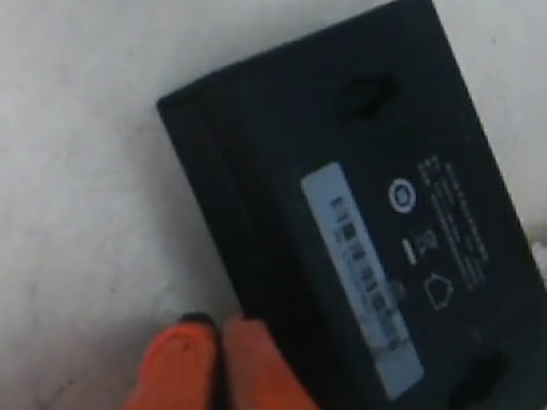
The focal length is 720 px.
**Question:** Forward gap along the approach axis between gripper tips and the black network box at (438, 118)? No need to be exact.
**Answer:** 2 cm

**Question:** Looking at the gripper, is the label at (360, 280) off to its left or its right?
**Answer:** right

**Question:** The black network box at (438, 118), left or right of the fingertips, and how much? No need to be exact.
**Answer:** 4 cm right

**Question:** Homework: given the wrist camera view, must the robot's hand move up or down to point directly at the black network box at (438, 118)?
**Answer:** up

